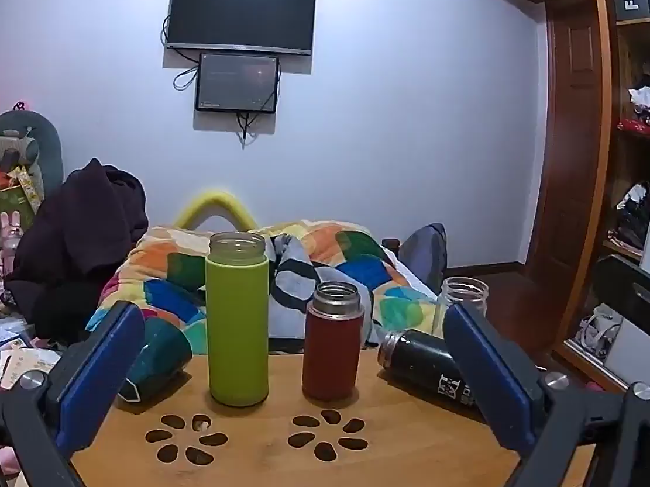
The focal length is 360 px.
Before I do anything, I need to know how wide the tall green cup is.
2.3 inches
